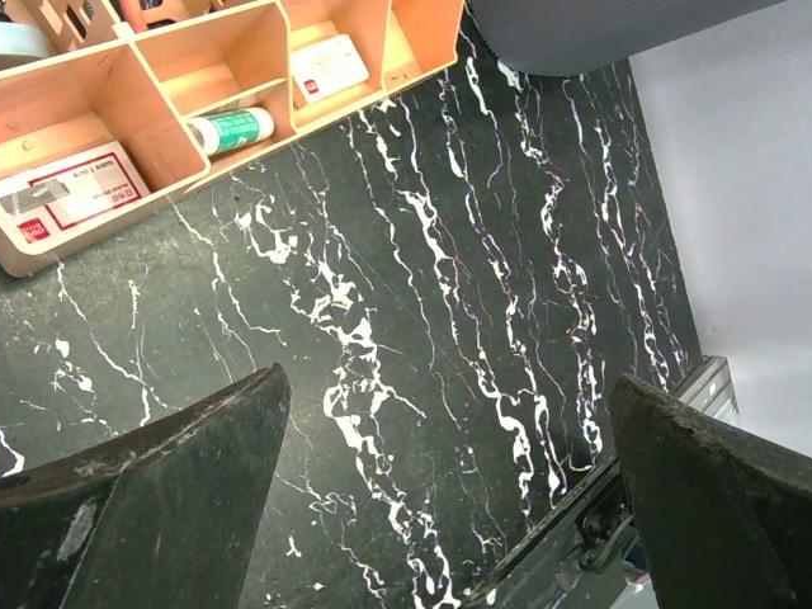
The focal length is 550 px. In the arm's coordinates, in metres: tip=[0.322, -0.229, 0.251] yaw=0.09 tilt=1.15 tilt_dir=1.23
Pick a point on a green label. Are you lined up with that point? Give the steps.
Green label: at (236, 123)
Spot straight below the gripper: (180, 373)
Gap right in the picture ≈ 0.005 m
Gap up in the picture ≈ 0.134 m
Picture right, in the arm's axes = (cos(yaw), sin(yaw)) = (cos(0.09), sin(0.09)) = (0.996, 0.090)
Picture up, in the arm's axes = (-sin(yaw), cos(yaw)) = (-0.090, 0.996)
Move = gap right * picture right + gap up * picture up = 0.005 * (0.996, 0.090) + 0.134 * (-0.090, 0.996) = (-0.007, 0.134) m
Target = tip + move = (0.322, -0.229) + (-0.007, 0.134) = (0.315, -0.095) m
Distance to move = sqrt((-0.007)^2 + 0.134^2) = 0.134 m
Lined up (within 0.02 m)? 0.134 >= 0.02, so no
